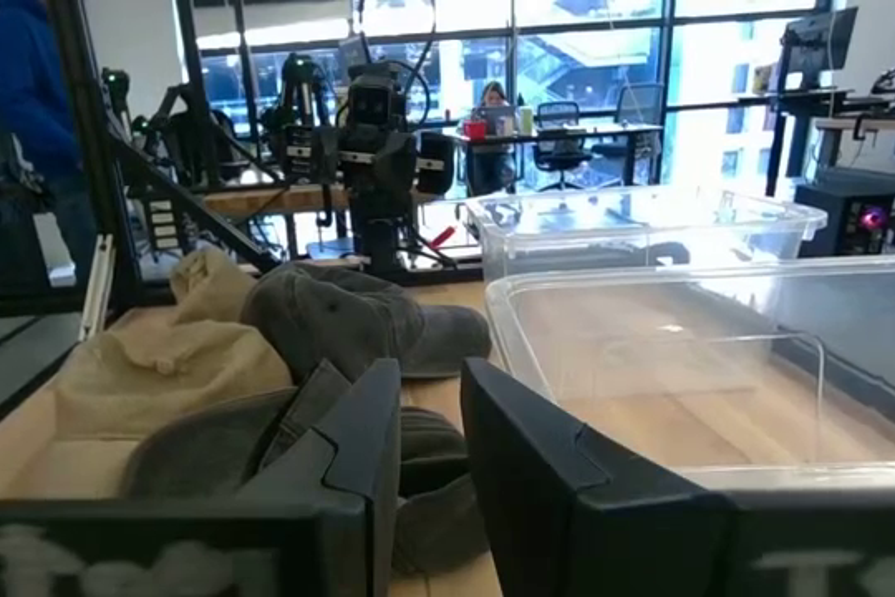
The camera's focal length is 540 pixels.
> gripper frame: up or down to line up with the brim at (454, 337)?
Down.
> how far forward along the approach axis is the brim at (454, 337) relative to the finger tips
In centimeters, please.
37.1 centimeters.
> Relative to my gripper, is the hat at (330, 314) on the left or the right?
Left.
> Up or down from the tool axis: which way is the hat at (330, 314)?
Down.
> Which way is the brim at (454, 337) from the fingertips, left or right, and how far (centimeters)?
Right 5.1 centimeters.
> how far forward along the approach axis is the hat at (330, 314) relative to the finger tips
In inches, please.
12.9 inches.
